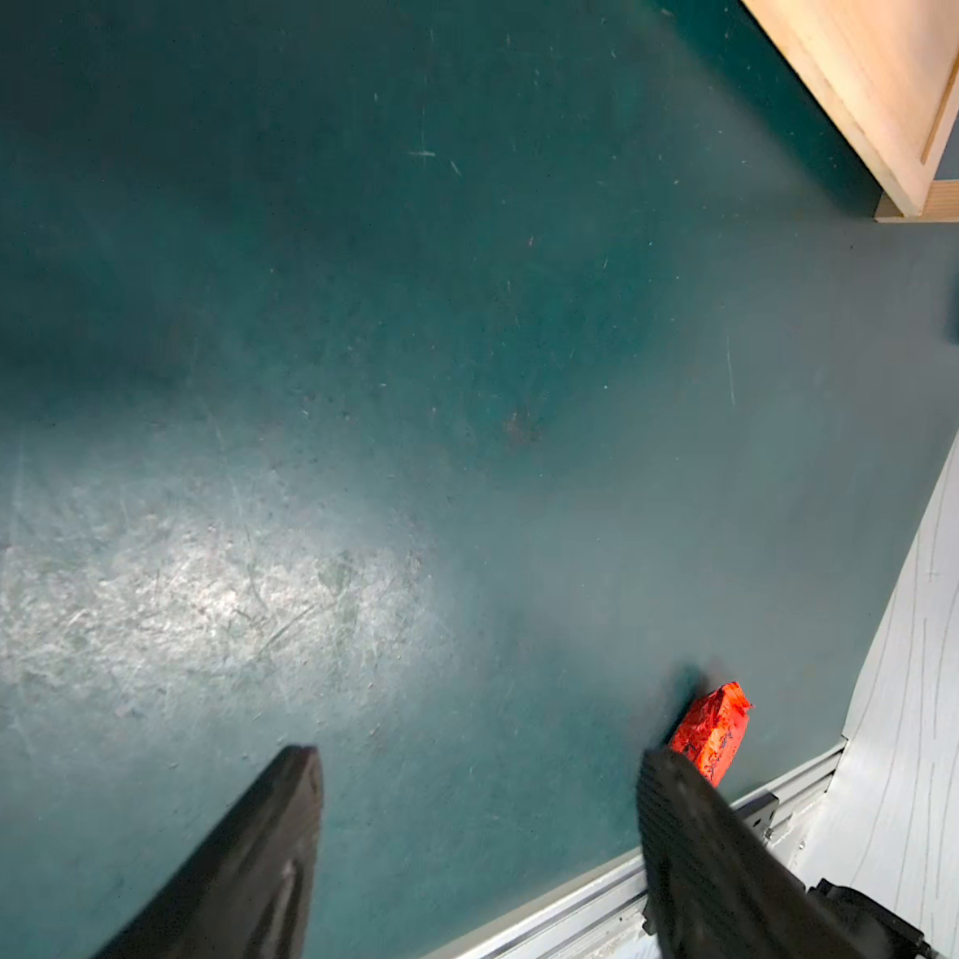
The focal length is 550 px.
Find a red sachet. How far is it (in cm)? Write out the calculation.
Pixel: (711, 730)
Opposite edges: (688, 711), (739, 742)
Size in the image = √((739 - 688)² + (742 - 711)²) = 60 px
True size ≈ 4.0 cm
Depth = focal length × true size / size in the image = 550 × 4.0 / 60 = 36.7 cm
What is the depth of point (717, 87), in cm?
22.3
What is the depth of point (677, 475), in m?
0.286
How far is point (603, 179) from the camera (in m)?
0.202
